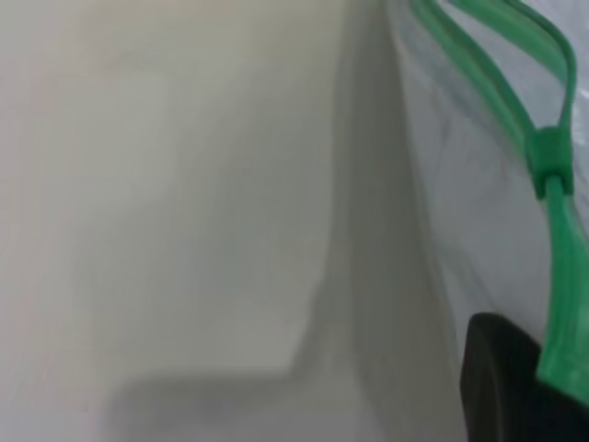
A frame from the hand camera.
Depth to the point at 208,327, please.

I'd say 21.5 cm.

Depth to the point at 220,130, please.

I'd say 24.1 cm.

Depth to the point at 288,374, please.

I'd say 21.2 cm.

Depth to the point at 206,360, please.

I'd say 21.1 cm.

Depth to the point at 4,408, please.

I'd say 19.7 cm.

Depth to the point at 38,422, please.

I'd say 19.7 cm.

